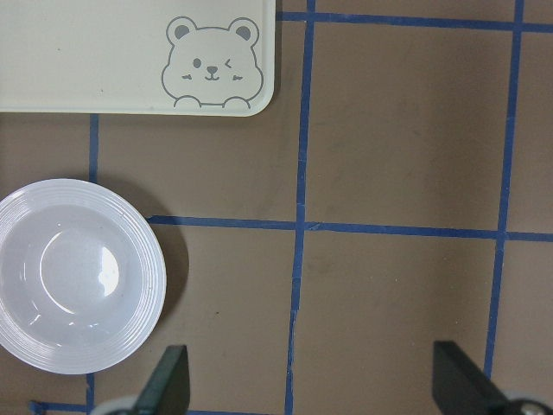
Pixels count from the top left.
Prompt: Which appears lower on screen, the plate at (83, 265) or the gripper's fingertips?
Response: The gripper's fingertips.

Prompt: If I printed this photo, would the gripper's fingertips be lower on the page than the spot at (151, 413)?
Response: No.

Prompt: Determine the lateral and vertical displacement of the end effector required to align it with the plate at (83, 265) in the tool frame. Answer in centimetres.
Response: Left 24.6 centimetres, down 4.1 centimetres.

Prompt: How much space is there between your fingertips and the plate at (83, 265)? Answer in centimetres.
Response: Approximately 40.1 centimetres.

